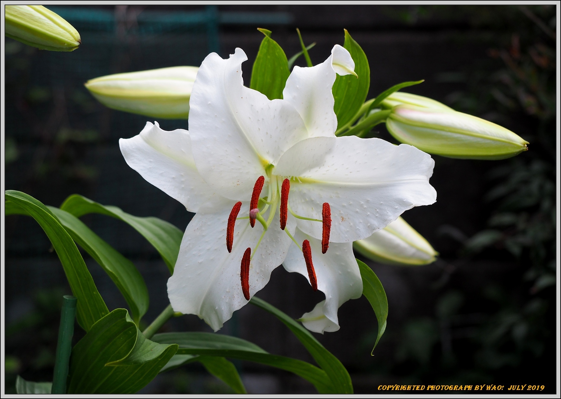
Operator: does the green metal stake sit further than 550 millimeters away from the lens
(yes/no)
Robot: no
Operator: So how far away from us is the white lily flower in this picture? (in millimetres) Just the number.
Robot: 380
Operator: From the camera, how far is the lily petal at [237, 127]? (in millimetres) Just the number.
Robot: 354
